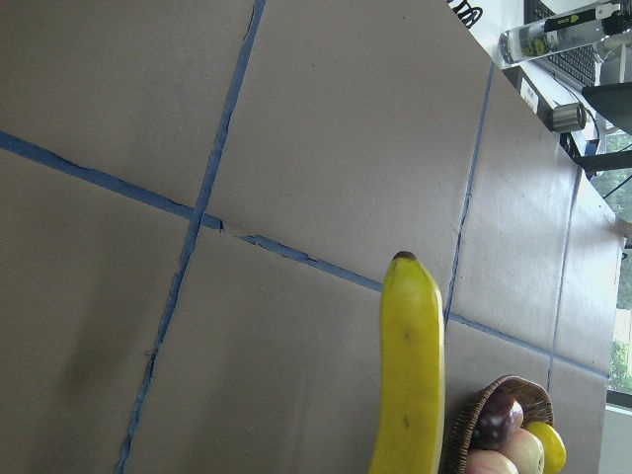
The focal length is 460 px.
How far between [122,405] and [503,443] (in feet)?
1.67

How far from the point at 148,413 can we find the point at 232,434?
83 mm

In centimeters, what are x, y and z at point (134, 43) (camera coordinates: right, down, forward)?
(-13.3, -14.4, 33.6)

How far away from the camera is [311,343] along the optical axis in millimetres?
459

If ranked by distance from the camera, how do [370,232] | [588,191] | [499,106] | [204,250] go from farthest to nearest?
[588,191]
[499,106]
[370,232]
[204,250]

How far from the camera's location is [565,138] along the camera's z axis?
1.03m

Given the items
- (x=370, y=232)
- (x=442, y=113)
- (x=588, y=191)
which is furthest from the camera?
(x=588, y=191)

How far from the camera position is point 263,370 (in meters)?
0.42

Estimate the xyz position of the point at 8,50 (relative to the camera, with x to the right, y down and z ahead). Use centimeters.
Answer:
(-19.1, -11.7, 28.3)

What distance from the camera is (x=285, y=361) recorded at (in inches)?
17.21

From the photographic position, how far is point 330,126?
0.47 meters

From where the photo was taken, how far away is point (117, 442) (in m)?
0.33

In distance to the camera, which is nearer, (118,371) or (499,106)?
(118,371)

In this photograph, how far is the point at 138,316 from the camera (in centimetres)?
34.0

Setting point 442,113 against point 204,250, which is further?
point 442,113

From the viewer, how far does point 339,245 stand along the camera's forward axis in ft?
1.59

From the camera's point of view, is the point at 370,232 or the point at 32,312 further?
the point at 370,232

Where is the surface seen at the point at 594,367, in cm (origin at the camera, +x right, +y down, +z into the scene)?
(64.7, 29.8, 106.3)

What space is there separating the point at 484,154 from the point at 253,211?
434 mm

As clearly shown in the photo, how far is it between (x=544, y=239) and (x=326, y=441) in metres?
0.60

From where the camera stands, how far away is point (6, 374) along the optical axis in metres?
0.28

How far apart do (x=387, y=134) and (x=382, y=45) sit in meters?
0.10

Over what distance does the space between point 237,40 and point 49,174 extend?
0.19 m
